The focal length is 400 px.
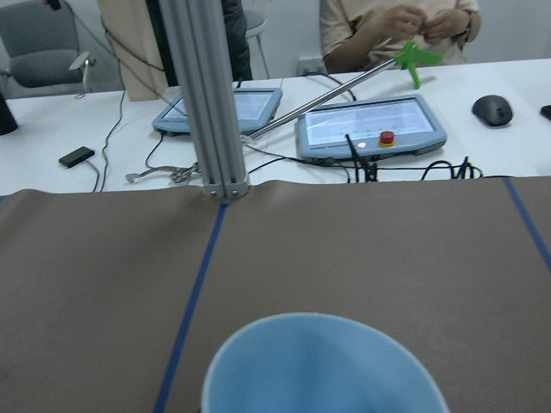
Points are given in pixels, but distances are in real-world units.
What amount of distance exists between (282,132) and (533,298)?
0.620 m

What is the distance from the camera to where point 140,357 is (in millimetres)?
397

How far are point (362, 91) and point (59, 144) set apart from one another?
74.6 cm

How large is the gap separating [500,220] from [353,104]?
488mm

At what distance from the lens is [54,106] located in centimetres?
113.3

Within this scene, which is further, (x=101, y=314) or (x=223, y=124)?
(x=223, y=124)

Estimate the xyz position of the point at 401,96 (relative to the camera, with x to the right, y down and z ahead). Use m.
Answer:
(0.294, -0.253, 0.926)

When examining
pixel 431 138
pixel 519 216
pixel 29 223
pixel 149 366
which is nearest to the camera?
pixel 149 366

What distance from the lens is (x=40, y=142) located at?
95.1cm

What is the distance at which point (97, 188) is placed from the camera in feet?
2.504

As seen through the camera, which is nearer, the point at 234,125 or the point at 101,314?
the point at 101,314

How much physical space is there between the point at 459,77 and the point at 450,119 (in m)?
0.247

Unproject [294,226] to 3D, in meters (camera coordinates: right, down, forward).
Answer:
(0.027, 0.030, 0.548)

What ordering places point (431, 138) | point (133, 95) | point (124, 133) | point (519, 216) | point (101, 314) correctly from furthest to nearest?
point (133, 95) → point (124, 133) → point (431, 138) → point (519, 216) → point (101, 314)

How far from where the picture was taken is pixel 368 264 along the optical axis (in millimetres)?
477

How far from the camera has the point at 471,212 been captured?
0.540 m

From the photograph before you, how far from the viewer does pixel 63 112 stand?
1.090m

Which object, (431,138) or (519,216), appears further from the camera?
(431,138)

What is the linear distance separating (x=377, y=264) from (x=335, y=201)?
0.138 m

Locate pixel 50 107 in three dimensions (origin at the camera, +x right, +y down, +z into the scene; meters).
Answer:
(-0.638, -0.275, 1.123)

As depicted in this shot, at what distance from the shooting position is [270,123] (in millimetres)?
893

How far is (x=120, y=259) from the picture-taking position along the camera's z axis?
0.521 metres

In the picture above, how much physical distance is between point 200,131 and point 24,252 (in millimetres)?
297
